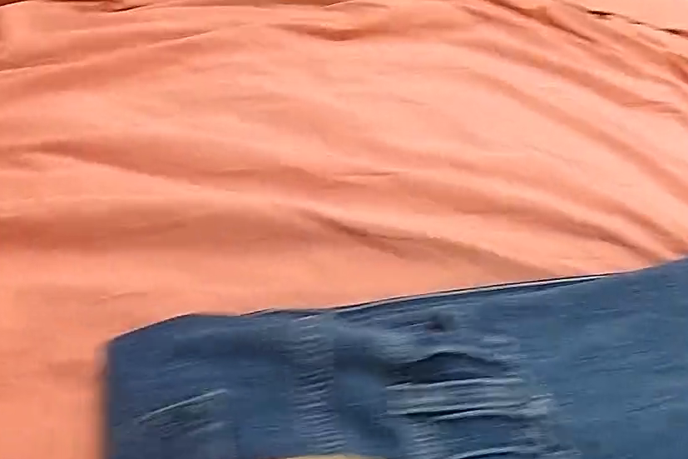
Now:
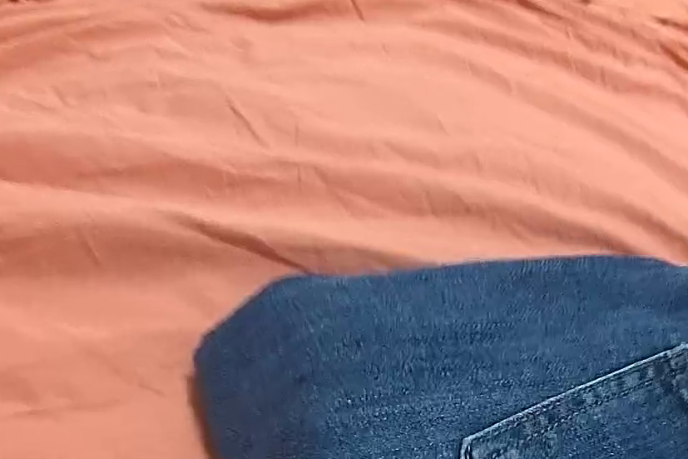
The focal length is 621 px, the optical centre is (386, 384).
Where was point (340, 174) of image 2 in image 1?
[409, 181]
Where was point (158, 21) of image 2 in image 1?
[242, 38]
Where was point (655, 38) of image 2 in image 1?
[663, 54]
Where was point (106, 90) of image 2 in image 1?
[211, 100]
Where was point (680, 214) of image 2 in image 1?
[668, 214]
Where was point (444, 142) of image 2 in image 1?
[484, 154]
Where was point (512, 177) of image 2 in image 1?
[536, 184]
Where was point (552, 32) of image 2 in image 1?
[572, 49]
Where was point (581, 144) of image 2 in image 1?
[592, 156]
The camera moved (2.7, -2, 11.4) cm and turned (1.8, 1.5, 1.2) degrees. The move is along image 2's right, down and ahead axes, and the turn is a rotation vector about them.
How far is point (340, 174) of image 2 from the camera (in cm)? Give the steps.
Match in image 1: (409, 181)
Lens distortion: too large to triangulate
Depth by eye ≈ 32.1 cm
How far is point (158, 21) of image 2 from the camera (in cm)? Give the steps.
Match in image 1: (242, 38)
Lens distortion: too large to triangulate
Depth by eye ≈ 43.5 cm
